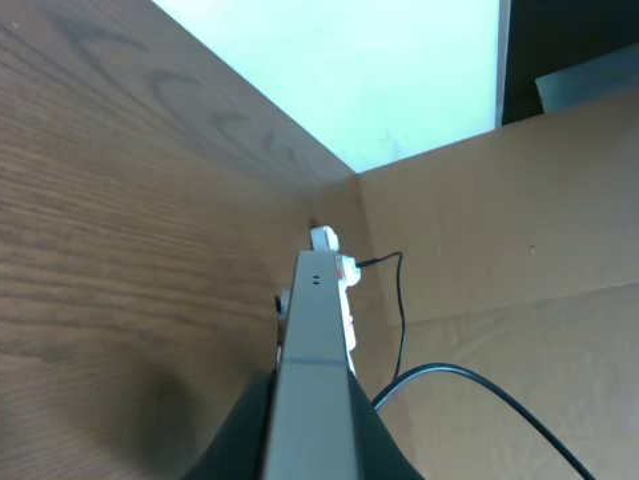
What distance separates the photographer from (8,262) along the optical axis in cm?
24.6

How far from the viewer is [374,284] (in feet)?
3.50

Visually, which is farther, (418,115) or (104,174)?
(418,115)

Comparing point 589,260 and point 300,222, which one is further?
point 589,260

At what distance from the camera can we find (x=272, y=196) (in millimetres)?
628

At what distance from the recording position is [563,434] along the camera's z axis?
0.92 meters

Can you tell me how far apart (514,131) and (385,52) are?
529 millimetres

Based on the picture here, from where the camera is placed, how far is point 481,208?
1045mm

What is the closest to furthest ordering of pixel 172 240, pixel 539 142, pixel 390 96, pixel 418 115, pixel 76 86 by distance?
1. pixel 76 86
2. pixel 172 240
3. pixel 390 96
4. pixel 418 115
5. pixel 539 142

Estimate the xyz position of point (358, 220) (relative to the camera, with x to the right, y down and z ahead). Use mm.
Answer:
(96, -48, 1081)

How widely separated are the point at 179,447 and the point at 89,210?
0.646 ft

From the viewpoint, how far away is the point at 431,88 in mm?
797

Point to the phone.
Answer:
(316, 339)

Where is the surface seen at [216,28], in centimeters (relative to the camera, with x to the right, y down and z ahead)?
(-12.6, -25.7, 52.0)

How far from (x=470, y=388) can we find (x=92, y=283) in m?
0.92

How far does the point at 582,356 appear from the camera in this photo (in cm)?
93.2

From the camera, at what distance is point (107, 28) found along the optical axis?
37.6 centimetres

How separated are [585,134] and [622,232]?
231mm
